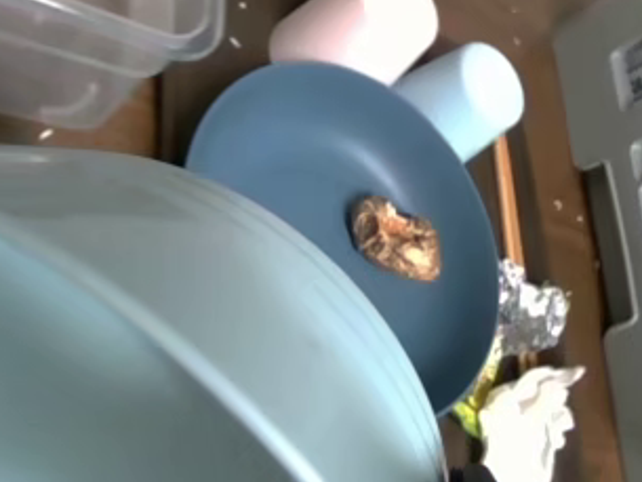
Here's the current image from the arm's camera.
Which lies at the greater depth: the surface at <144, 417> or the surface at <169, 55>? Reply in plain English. It would be the surface at <169, 55>.
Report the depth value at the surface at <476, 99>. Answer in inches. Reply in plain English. The camera is 15.8 inches from the surface at <476, 99>.
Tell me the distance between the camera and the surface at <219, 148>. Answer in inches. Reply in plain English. Roughly 13.9 inches.
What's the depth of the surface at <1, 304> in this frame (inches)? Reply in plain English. About 4.9 inches from the camera.
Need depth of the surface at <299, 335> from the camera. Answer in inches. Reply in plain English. 3.0 inches from the camera.
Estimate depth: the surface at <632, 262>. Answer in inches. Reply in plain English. Its depth is about 21.1 inches.
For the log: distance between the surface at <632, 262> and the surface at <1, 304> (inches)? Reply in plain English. My estimate is 20.3 inches.
